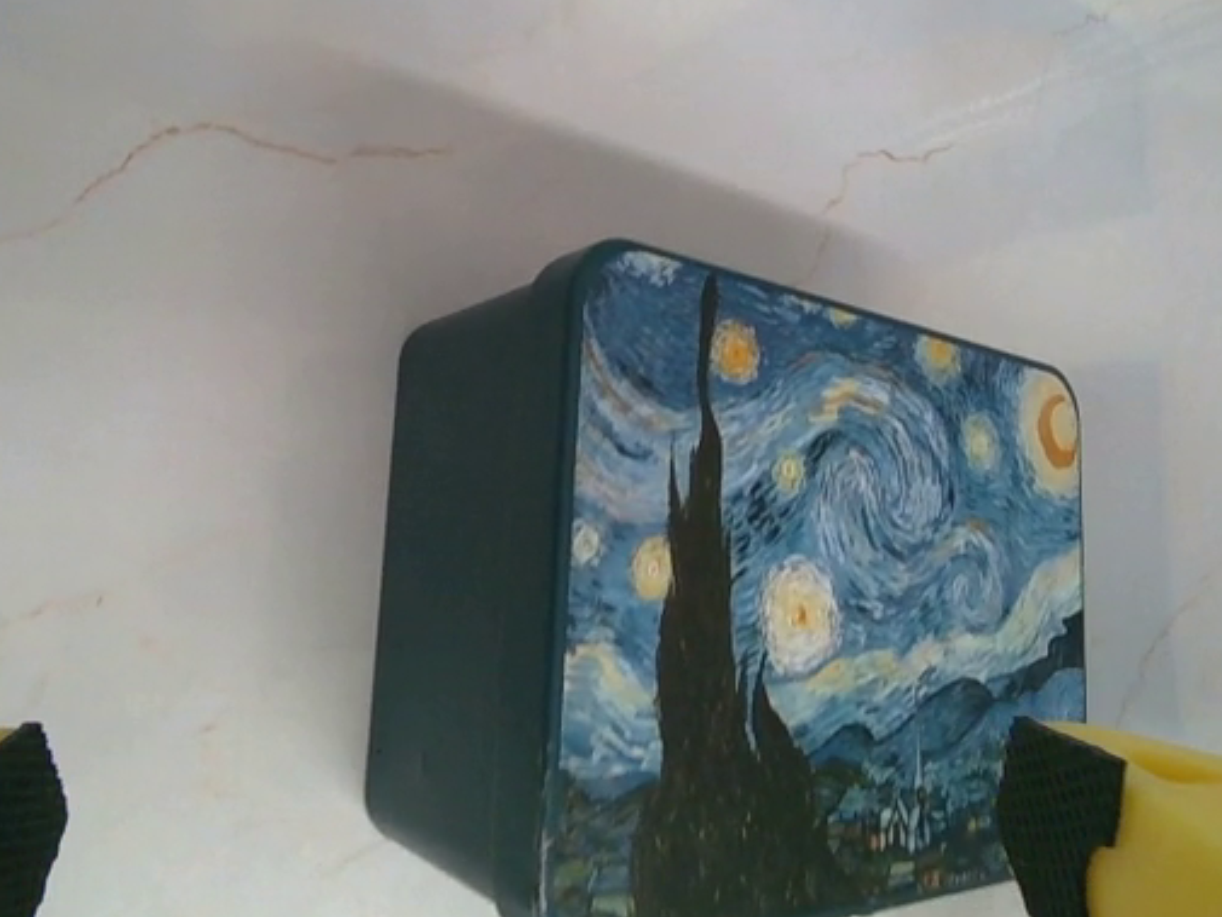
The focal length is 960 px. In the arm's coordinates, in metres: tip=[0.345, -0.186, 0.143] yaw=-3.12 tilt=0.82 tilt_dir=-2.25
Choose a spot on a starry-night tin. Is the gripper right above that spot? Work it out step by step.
Starry-night tin: pixel (734, 555)
Spot straight below the gripper: (177, 666)
Gap right in the image ≈ 0.084 m
Gap up in the image ≈ 0.021 m
Image right, in the arm's axes = (cos(yaw), sin(yaw)) = (cos(-3.12), sin(-3.12)) = (-1.000, -0.022)
Image up, in the arm's axes = (-sin(yaw), cos(yaw)) = (0.022, -1.000)
Move = gap right · image right + gap up · image up = 0.084 · (-1.000, -0.022) + 0.021 · (0.022, -1.000) = (-0.084, -0.023) m
Goal = tip + move = (0.345, -0.186) + (-0.084, -0.023) = (0.261, -0.209) m
Length of the move = √((-0.084)² + (-0.023)²) = 0.087 m
Lined up (within 0.02 m)? 0.087 ≥ 0.02, so no
